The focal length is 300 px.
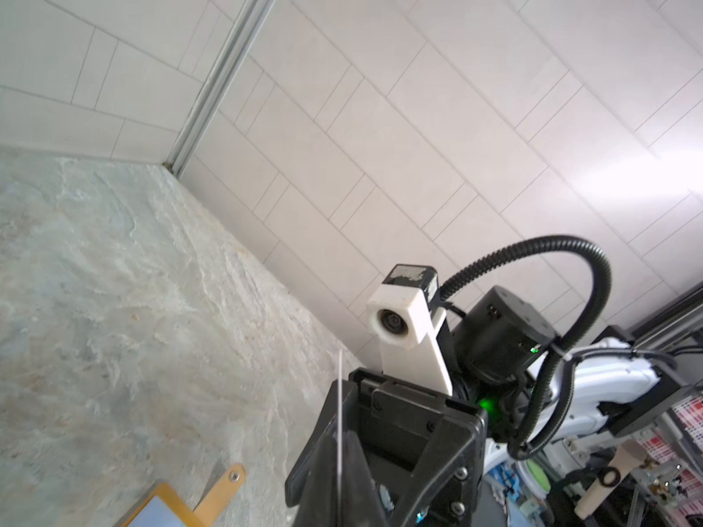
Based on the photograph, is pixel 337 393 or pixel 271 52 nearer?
pixel 337 393

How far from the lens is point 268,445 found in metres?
0.380

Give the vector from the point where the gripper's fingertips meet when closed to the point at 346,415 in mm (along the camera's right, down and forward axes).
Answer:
(2, 41, 105)

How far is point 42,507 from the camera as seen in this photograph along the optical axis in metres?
0.205

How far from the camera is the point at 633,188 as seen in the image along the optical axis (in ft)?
2.002

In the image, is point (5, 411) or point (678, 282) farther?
point (678, 282)

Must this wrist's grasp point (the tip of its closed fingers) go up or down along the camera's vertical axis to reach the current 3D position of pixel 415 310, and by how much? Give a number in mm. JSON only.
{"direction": "up", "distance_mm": 31}

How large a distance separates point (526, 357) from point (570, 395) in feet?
0.361

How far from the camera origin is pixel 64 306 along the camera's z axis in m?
0.321

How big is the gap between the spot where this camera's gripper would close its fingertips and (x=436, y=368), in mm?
119

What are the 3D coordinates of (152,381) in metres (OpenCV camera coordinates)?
(-0.237, 0.131, 0.332)

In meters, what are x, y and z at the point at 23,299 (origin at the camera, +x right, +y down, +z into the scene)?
(-0.353, 0.035, 0.296)

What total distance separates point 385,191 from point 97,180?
55.6 cm

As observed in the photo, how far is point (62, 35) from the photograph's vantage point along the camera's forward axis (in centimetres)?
41.5

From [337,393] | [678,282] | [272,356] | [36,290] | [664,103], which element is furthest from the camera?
[678,282]

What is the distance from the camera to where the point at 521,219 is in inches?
25.83

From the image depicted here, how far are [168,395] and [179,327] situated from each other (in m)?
0.103

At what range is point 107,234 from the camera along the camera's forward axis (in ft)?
1.439

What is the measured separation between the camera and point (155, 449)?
11.25 inches

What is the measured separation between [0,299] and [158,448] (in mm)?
217

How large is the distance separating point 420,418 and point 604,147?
0.680 metres

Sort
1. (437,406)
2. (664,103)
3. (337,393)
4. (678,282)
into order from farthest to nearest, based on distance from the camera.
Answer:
1. (678,282)
2. (664,103)
3. (337,393)
4. (437,406)

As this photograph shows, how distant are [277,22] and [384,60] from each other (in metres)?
0.244

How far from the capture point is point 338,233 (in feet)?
2.392

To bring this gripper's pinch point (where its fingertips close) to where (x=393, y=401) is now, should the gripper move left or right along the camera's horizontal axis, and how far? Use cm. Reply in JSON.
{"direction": "right", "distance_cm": 3.3}

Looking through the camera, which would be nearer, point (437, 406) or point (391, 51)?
point (437, 406)

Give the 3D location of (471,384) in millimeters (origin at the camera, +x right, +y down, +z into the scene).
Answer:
(103, 99, 255)
